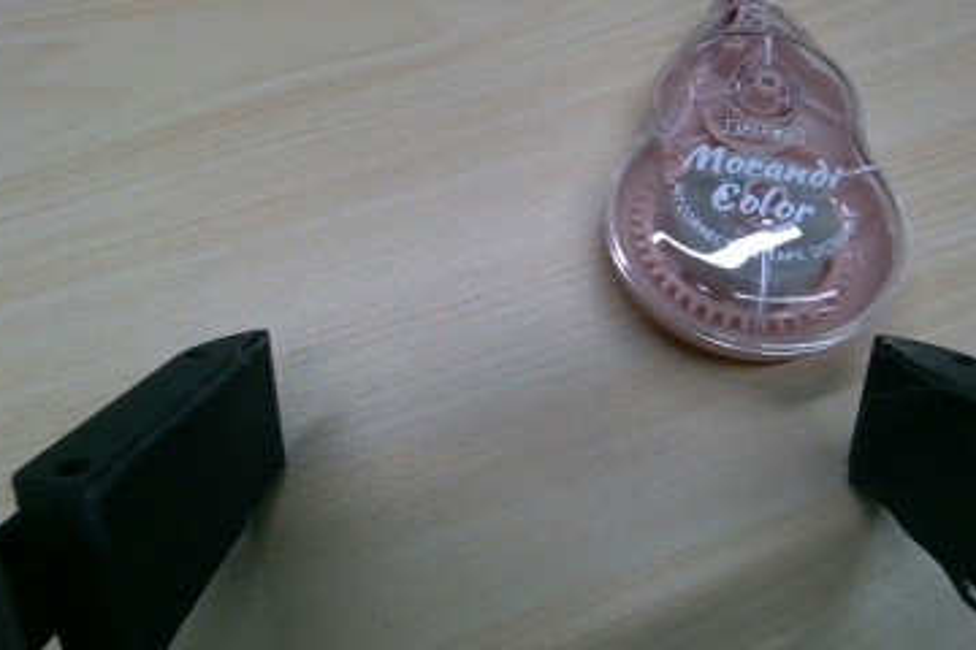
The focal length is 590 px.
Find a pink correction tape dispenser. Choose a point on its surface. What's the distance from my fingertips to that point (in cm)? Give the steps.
Where the fingertips would meet: at (562, 364), depth ≈ 11.4 cm
Pink correction tape dispenser: at (757, 226), depth ≈ 10.0 cm
Forward = object depth - fingertip depth = 10.0 - 11.4 = -1.4 cm
Right of the fingertips ≈ 3.2 cm
Down from the fingertips ≈ -2.4 cm
Distance = √(forward² + right² + down²) = √((-1.4)² + 3.2² + (-2.4)²) = 4.2 cm
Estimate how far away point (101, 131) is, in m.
0.131
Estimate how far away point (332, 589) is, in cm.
8.9
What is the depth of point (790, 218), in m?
0.101
